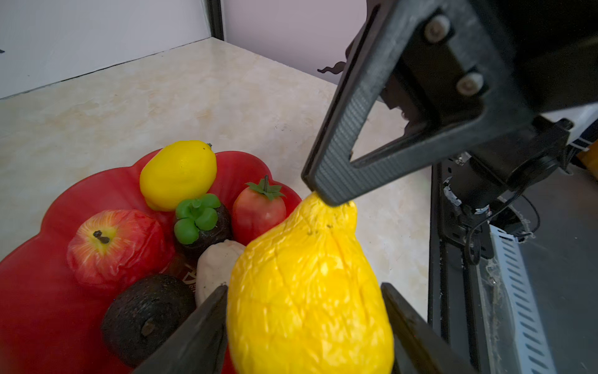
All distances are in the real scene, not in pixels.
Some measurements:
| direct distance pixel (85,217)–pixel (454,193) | 491 mm. |
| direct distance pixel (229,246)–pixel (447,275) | 278 mm. |
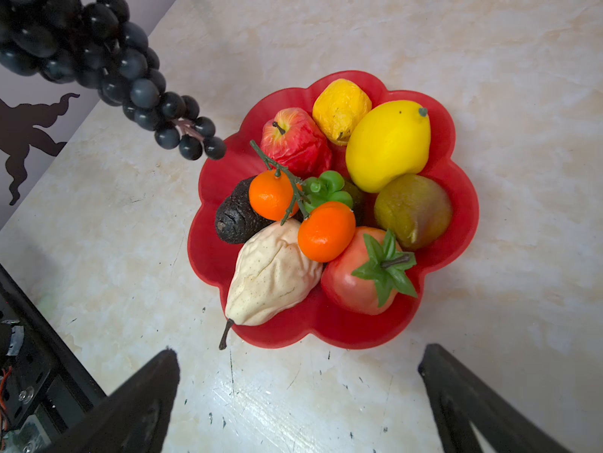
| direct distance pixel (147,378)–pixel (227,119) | 358 mm. |
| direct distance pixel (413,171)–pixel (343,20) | 304 mm. |
